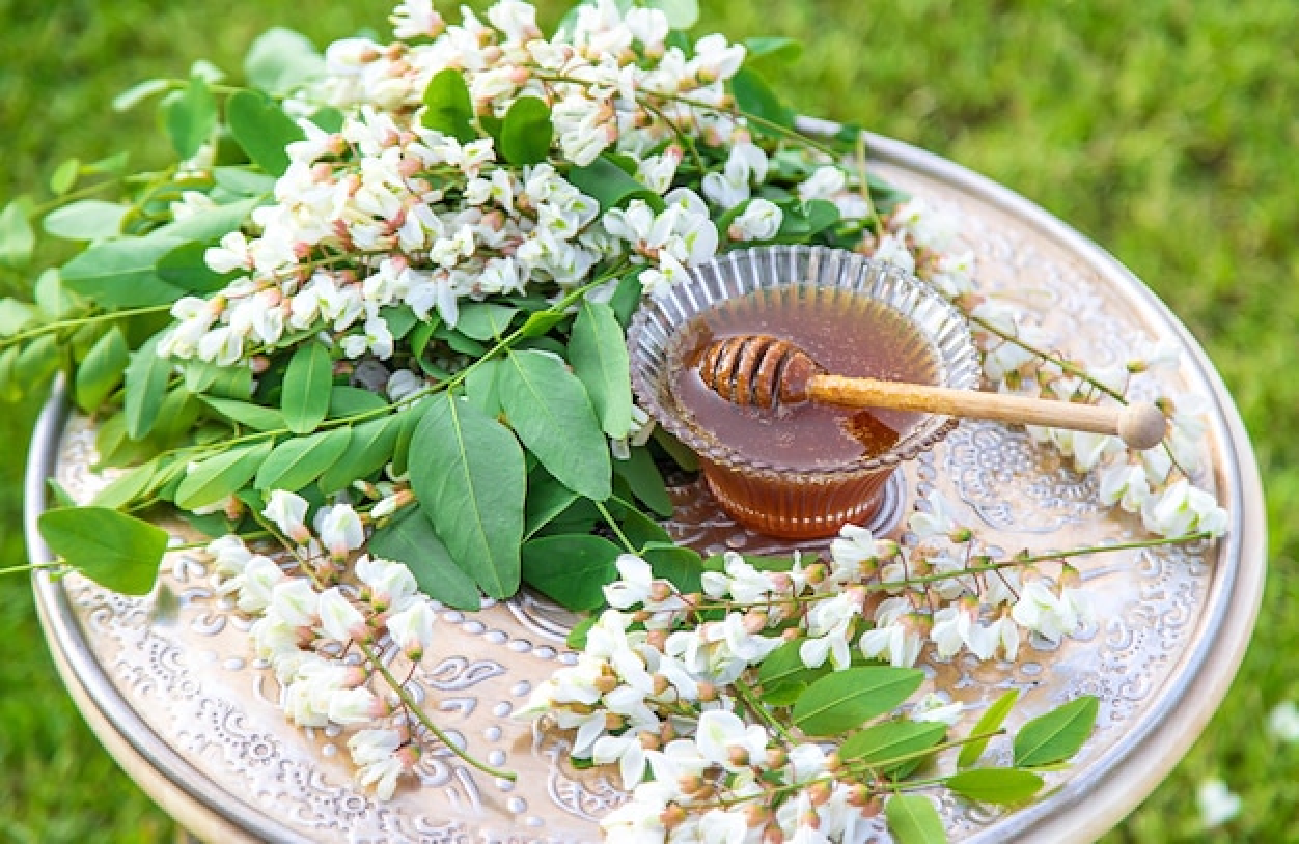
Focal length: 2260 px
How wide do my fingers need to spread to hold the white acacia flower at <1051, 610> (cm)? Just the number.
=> 1.5
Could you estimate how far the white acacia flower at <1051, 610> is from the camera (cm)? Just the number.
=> 67.8
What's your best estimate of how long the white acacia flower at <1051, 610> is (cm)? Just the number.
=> 2.3
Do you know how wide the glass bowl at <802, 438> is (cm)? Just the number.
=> 11.0
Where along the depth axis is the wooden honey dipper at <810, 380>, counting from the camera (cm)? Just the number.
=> 70.5
